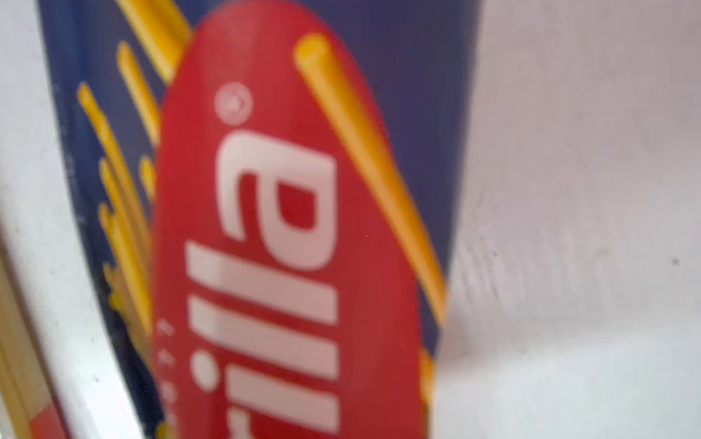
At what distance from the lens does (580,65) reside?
107 millimetres

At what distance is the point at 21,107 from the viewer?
0.102 m

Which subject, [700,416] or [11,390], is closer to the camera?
[11,390]

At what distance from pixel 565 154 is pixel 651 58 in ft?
0.081

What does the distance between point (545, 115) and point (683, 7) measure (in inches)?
1.26

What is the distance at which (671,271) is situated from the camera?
11.9 centimetres

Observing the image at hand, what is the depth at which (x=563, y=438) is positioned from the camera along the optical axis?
0.132 m

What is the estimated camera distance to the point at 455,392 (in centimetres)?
12.8

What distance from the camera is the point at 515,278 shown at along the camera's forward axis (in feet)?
0.392

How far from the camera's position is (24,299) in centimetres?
11.6

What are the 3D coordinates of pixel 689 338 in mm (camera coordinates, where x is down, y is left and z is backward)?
(29, -87, -124)

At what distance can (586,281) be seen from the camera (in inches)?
4.72

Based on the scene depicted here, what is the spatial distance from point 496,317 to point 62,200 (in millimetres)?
129

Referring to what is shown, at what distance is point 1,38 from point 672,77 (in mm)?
167

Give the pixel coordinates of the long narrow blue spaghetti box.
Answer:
(288,248)

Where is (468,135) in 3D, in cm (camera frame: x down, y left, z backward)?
(-1.9, -2.8, -11.0)

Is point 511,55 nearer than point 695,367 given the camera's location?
Yes
